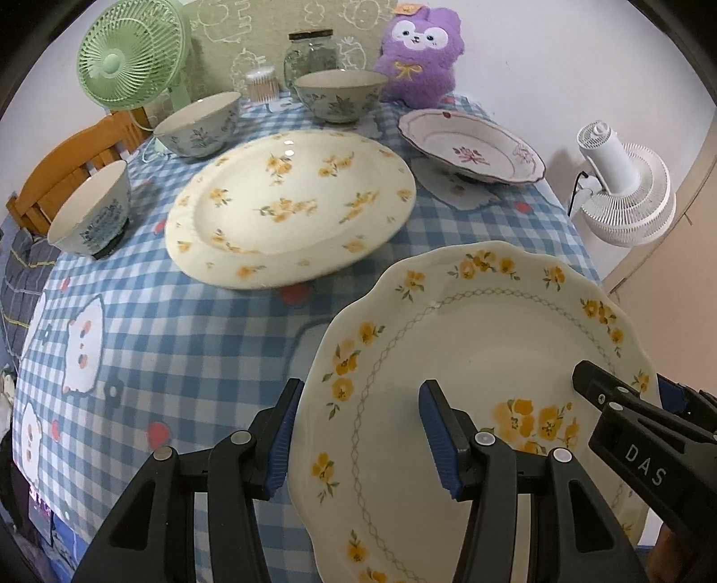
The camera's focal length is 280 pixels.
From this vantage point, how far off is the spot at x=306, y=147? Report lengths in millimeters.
Around 238mm.
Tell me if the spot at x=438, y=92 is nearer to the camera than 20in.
Yes.
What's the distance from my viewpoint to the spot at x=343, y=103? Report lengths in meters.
Around 0.256m.
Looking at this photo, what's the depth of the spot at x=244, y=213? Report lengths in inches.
Around 8.3in.
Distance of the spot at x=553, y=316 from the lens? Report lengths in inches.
Around 5.6in.
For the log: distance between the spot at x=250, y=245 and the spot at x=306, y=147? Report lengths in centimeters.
Around 12.8cm.
